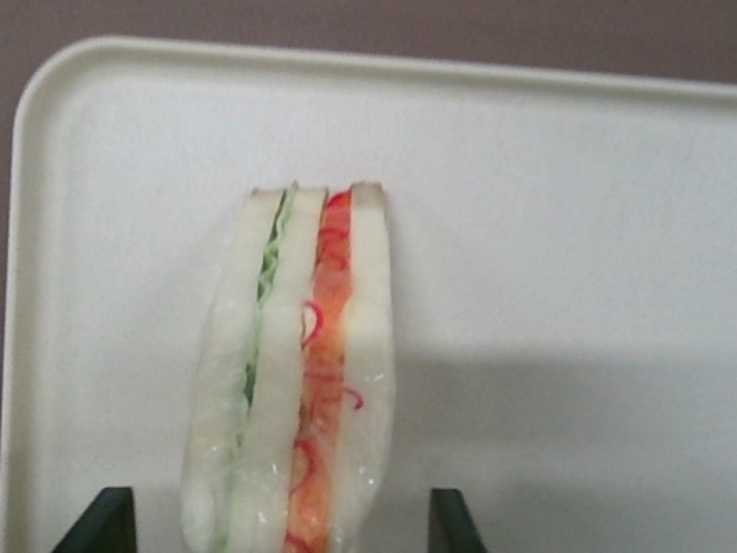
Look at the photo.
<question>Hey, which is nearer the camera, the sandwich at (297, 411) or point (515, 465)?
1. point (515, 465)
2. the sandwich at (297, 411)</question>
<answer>2</answer>
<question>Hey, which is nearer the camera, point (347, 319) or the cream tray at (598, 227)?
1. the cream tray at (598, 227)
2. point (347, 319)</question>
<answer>2</answer>
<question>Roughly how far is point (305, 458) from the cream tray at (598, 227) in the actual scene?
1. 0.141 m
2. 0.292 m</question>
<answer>1</answer>
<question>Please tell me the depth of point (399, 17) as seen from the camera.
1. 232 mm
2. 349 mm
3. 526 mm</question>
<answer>1</answer>
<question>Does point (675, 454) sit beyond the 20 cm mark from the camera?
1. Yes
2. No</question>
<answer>1</answer>
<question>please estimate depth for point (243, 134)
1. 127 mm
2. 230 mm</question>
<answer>2</answer>
